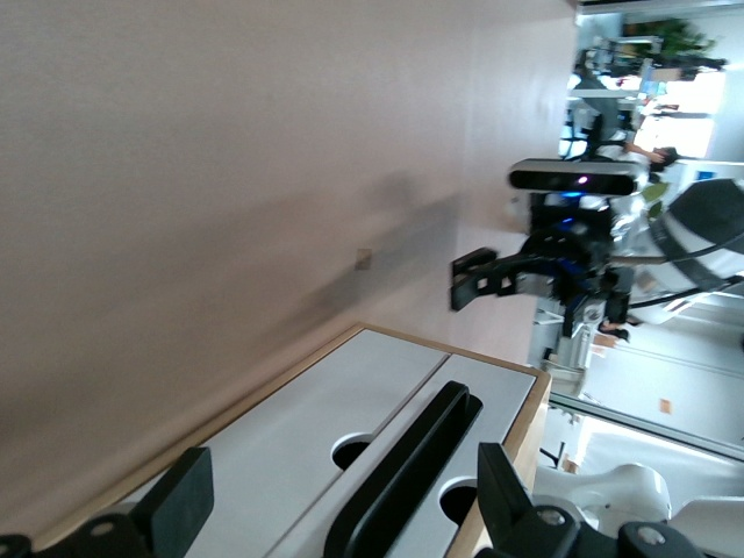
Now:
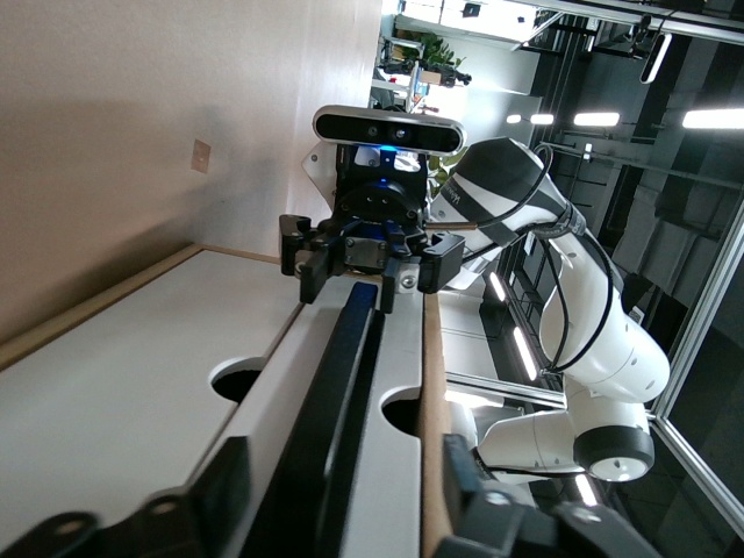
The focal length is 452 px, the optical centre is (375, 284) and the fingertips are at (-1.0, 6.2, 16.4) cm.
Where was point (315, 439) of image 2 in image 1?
[353, 514]
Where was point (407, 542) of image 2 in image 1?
out of view
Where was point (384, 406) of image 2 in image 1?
[446, 492]
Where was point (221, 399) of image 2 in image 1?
[335, 467]
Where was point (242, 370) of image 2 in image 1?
[359, 441]
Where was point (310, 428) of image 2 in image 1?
[355, 505]
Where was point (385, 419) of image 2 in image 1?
[439, 504]
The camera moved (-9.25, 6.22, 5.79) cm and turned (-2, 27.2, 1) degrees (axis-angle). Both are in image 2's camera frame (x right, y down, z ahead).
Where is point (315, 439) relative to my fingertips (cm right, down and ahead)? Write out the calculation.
Same point in image 1: (353, 514)
Lens distortion: small
With the camera's turn undone = (353, 514) rotated by (2, -27.2, -1) degrees = (122, 529)
Disparity in x = 122 - 315 = -193 px
Pixels from centre = 122 - 375 = -253 px
Depth = (focal length * move right - pixels from centre * move ahead) / disparity = (452 * (-9.25) - (-253) * 5.79) / (-193) = (-4181 - (-1464.87)) / (-193) = -2716.13 / (-193) = 14.1 cm
Right of the camera = (x - centre x) * depth / focal length = (315 - 375) * 14.1 / 452 = -1.9 cm
Down from the camera = (y - centre y) * depth / focal length = (439 - 284) * 14.1 / 452 = 4.8 cm
Offset = (right, down, depth) - fingertips = (-1.9, 4.8, 14.1) - (-1.0, 6.2, 16.4) = (-0.9, -1.4, -2.3) cm
Between the fingers? maybe
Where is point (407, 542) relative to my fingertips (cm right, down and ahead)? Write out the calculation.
Same point in image 1: out of view, so can't triangulate
Estimated depth: about 14.4 cm
Right of the camera = (x - centre x) * depth / focal length = (407 - 375) * 14.4 / 452 = 1.0 cm
Down from the camera = (y - centre y) * depth / focal length = (542 - 284) * 14.4 / 452 = 8.2 cm
Offset = (right, down, depth) - fingertips = (1.0, 8.2, 14.4) - (-1.0, 6.2, 16.4) = (2.0, 2.0, -2.0) cm
Between the fingers? no
